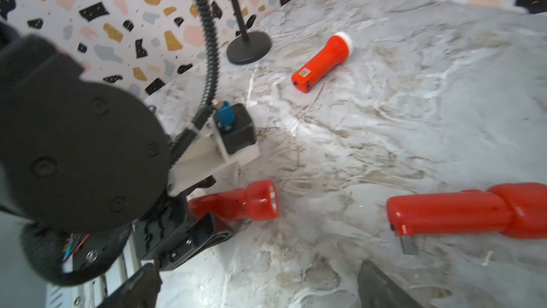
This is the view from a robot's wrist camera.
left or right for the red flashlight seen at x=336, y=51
Right

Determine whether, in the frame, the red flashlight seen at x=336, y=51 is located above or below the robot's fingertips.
Above

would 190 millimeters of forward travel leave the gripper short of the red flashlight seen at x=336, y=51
Yes

